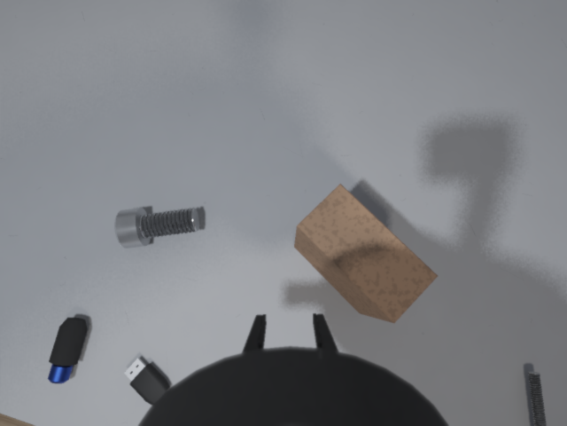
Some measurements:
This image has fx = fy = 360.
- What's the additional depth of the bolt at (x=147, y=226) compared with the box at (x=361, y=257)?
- Approx. 8.0 cm.
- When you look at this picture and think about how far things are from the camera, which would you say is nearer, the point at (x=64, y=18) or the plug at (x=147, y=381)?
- The plug at (x=147, y=381).
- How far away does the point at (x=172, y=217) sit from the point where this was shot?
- Approx. 27.9 cm.
